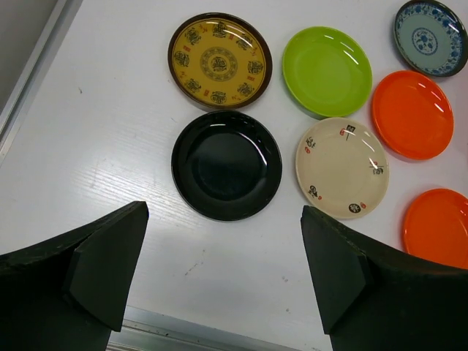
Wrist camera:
Which side of the frame must the smooth lime green plate at [327, 72] be shifted toward so it is in line with the gripper?

left

As pictured, are the gripper fingers to the right or the left of the brown-gold patterned plate at [218, 55]?

right

Which direction, right or left, gets the black plate at [227, 157] over to the smooth lime green plate at [327, 72]?

right

